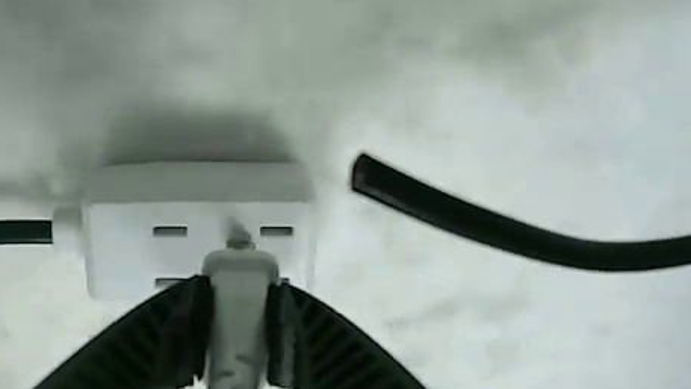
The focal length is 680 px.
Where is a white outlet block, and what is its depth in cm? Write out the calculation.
Pixel: (147, 224)
Opposite edges: (55, 238), (314, 220)
Apparent size = sqrt((314 - 55)^2 + (238 - 220)^2) = 260 px
Actual size: about 5.6 cm
Depth = focal length * actual size / apparent size = 680 * 5.6 / 260 = 14.6 cm
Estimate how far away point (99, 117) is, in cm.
14.5
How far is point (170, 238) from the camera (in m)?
0.137
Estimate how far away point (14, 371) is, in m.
0.169
